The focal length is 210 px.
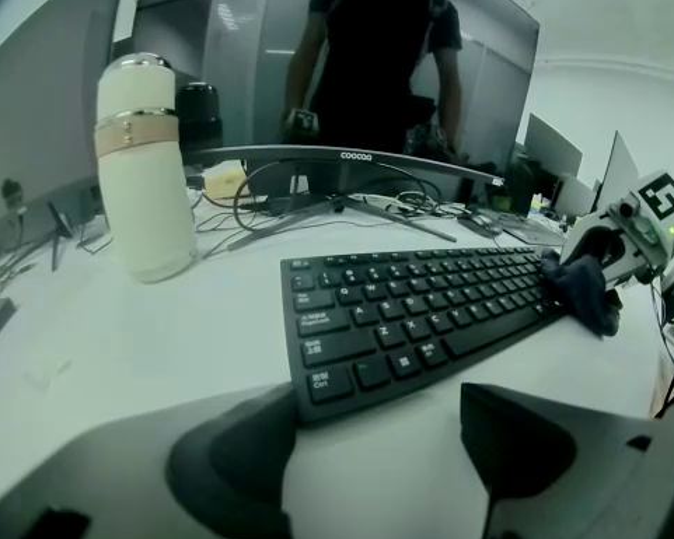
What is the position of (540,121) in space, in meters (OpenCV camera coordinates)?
(0.742, -0.613, 0.495)

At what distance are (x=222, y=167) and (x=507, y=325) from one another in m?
0.609

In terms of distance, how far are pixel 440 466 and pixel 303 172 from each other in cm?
47.0

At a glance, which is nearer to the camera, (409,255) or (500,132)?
(409,255)

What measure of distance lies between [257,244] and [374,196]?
322 millimetres

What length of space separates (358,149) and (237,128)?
16.1cm

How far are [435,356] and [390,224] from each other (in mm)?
277

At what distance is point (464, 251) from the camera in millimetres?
206

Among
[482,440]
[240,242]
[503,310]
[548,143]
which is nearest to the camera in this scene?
[482,440]

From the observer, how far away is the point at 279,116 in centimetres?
24.6

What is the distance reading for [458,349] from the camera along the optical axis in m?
0.109

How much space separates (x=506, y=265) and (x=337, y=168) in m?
0.317

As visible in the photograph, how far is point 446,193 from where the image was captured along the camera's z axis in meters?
0.532

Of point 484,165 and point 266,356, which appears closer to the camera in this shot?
point 266,356

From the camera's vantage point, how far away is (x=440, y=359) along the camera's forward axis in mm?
104

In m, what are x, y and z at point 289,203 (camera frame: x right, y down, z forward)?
(-0.084, -0.114, 0.367)

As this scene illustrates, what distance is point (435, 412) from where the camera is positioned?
88 mm

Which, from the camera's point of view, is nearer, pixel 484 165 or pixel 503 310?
pixel 503 310

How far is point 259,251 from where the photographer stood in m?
0.251

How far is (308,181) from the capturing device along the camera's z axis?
1.419 ft

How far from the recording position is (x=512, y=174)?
51.4 centimetres

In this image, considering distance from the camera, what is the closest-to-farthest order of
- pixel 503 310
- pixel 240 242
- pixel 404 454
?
pixel 404 454 → pixel 503 310 → pixel 240 242

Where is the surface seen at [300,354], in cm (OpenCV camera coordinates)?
(-2.1, 4.6, 11.1)
